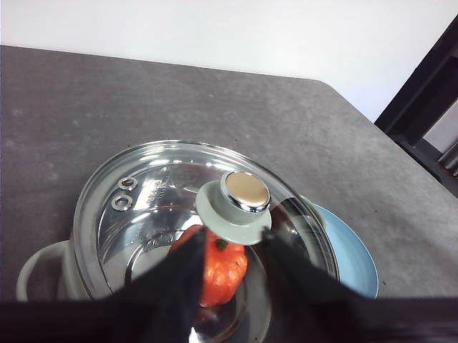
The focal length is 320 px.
- the pumpkin near (217, 268) left or right of hand: Left.
- remaining end effector advance to the pumpkin near (217, 268): 5.6 inches.
